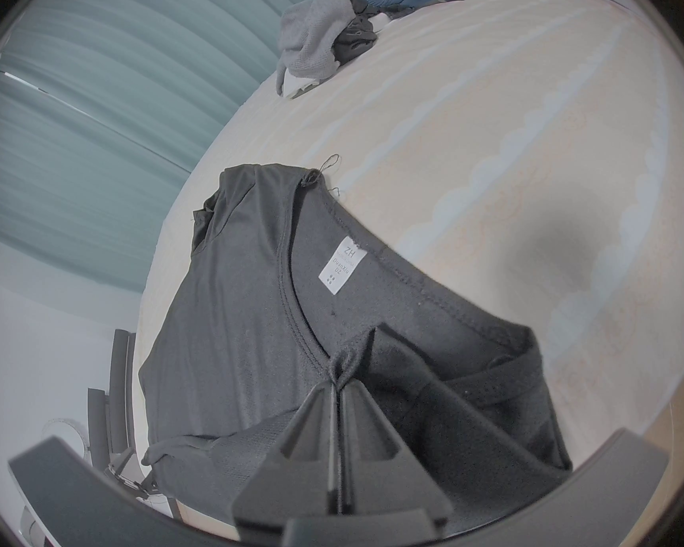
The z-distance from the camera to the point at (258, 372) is 13.5 cm.
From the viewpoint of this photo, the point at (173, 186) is 119.4 cm away.
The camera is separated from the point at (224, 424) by 13.6 cm.
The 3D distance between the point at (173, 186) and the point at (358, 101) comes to 171.3 cm.
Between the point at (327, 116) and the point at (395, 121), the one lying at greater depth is the point at (327, 116).
